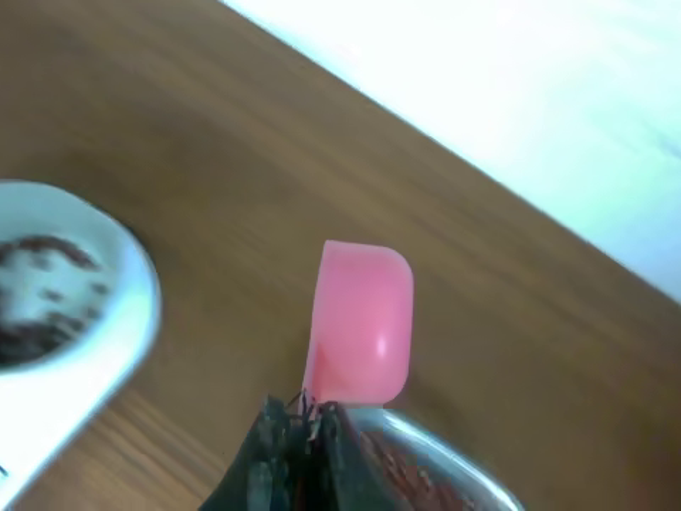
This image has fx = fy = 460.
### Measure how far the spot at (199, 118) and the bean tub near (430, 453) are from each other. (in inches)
about 14.0 in

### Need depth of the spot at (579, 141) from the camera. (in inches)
about 17.7 in

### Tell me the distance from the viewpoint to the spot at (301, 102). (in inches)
about 19.3 in

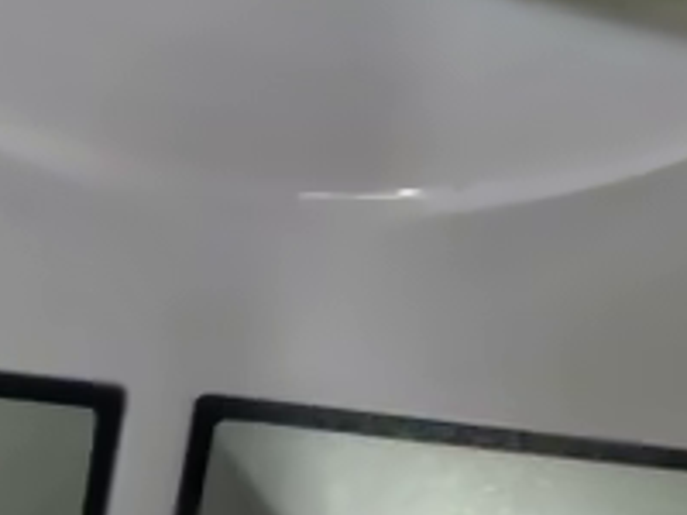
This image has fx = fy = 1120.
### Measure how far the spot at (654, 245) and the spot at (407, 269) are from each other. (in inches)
about 0.9 in

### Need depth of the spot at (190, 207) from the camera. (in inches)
about 3.3 in

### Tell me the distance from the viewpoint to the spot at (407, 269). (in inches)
about 3.5 in

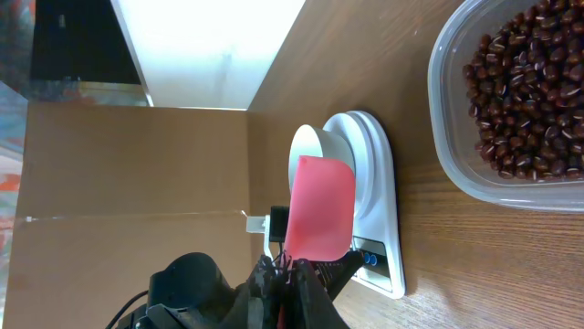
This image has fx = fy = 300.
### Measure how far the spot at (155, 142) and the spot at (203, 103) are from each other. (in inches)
about 9.1 in

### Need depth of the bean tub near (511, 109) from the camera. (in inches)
about 6.5 in

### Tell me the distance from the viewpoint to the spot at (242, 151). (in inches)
about 47.0 in

